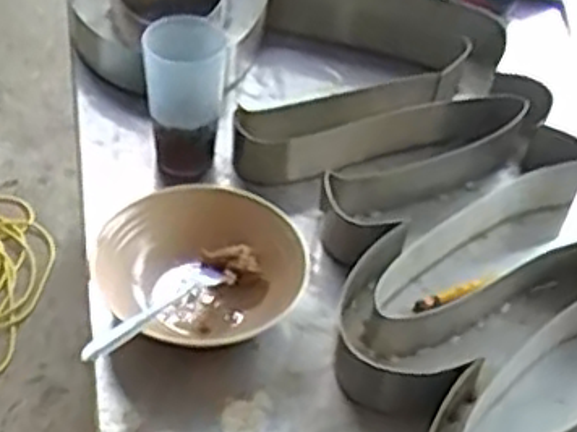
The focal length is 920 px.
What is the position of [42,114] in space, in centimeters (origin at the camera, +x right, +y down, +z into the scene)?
(-56.3, -23.5, 209.0)

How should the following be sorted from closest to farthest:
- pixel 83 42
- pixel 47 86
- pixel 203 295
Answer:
pixel 203 295 → pixel 83 42 → pixel 47 86

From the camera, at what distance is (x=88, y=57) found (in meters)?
0.971

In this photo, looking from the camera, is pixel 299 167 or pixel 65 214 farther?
pixel 65 214

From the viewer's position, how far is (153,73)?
0.810 m

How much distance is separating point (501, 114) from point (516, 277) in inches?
7.38

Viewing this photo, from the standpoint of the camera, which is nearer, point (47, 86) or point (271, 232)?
point (271, 232)

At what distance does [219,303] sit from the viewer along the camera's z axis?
2.504 feet

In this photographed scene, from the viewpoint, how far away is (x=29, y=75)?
217.3 centimetres

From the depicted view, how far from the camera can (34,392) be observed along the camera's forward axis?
156.6 centimetres

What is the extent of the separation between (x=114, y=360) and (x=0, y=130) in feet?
4.982

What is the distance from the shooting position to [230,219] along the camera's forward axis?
30.49 inches

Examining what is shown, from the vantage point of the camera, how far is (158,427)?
0.667 metres

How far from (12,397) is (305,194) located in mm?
926

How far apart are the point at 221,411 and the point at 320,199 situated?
0.800ft

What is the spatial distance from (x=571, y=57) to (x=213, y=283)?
0.550 metres

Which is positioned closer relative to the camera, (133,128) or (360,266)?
(360,266)

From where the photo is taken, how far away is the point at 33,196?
77.28 inches

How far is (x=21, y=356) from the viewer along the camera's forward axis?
5.268ft

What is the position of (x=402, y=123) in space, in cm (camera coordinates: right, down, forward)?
(10.7, -8.7, 89.4)

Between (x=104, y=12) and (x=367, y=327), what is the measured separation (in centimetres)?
51.4

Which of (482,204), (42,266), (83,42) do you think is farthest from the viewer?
(42,266)

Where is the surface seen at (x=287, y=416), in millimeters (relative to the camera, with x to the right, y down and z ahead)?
(-1, 150, 685)
